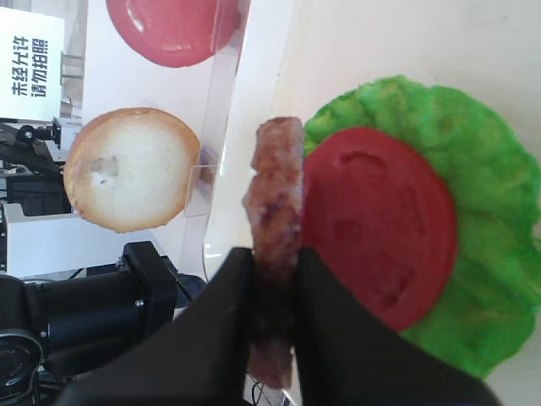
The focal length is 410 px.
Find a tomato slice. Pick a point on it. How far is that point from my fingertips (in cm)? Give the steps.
Where the fingertips would meet: pixel (271, 274), depth ~ 12.2 cm
Tomato slice: pixel (380, 223), depth ~ 15.6 cm
Ahead = object depth - fingertip depth = 15.6 - 12.2 = 3.4 cm
Right of the fingertips ~ 4.1 cm
Down from the fingertips ~ -1.2 cm
Distance = sqrt(ahead**2 + right**2 + down**2) = sqrt(3.4**2 + 4.1**2 + (-1.2)**2) = 5.5 cm
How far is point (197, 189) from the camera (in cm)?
30.5
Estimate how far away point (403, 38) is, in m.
0.18
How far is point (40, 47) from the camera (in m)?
2.48
